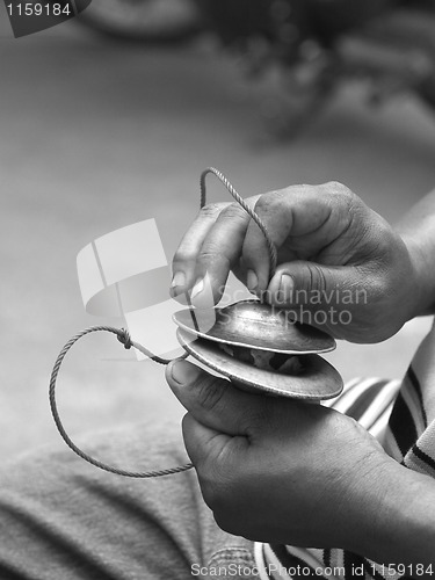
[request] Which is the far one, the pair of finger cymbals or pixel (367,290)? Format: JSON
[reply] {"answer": "pixel (367,290)"}
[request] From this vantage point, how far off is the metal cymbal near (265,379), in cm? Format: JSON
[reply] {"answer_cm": 54.5}
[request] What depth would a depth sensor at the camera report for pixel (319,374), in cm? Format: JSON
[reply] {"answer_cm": 57.2}
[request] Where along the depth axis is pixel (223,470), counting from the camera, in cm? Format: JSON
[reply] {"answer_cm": 58.2}
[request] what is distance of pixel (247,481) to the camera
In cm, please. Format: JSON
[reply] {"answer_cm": 58.1}
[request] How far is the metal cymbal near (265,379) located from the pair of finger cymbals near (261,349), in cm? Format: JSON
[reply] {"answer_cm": 1.5}
